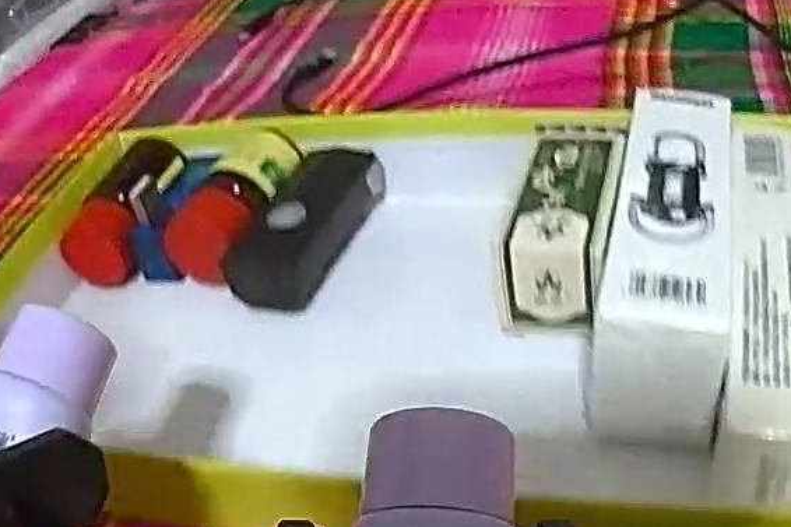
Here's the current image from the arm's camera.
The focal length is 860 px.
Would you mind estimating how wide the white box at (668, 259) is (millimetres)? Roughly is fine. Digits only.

29

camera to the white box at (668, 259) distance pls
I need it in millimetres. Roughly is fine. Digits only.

194

